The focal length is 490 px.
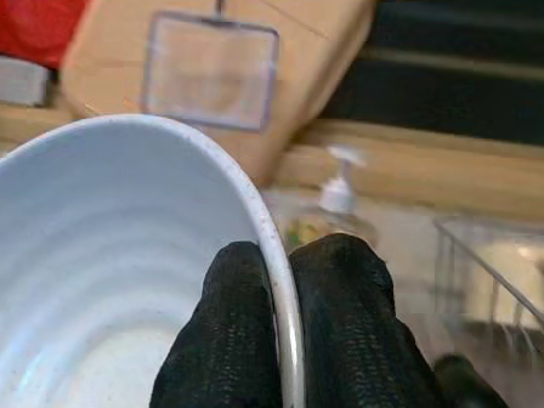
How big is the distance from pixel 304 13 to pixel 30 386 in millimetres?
450

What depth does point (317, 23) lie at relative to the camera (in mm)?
509

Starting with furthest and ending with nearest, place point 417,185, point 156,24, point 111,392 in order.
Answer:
point 417,185 → point 156,24 → point 111,392

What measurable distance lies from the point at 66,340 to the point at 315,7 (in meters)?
0.442

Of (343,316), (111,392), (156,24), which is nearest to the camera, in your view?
(343,316)

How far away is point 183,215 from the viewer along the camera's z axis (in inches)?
5.27

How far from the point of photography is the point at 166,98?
48.5cm

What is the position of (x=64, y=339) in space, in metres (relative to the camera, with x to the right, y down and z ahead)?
(-0.071, 0.046, 0.160)

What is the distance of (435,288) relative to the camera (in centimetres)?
54.4

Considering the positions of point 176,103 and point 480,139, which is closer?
point 176,103

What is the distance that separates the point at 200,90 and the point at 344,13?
0.555 feet

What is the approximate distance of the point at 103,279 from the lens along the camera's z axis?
15.7 centimetres

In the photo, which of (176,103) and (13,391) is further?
(176,103)

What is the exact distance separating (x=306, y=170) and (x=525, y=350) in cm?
27.1

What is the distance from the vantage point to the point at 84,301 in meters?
0.159

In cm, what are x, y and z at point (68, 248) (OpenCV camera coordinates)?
(-6.8, 1.5, 15.8)

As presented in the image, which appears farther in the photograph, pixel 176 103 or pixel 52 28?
pixel 52 28

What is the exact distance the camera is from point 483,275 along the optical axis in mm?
440

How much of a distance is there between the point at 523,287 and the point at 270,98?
0.285 metres

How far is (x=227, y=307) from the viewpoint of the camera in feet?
0.224

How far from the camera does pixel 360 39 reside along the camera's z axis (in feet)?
1.758

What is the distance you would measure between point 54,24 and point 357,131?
382mm

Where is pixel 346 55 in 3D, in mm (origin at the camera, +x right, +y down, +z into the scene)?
(79, -161, 532)
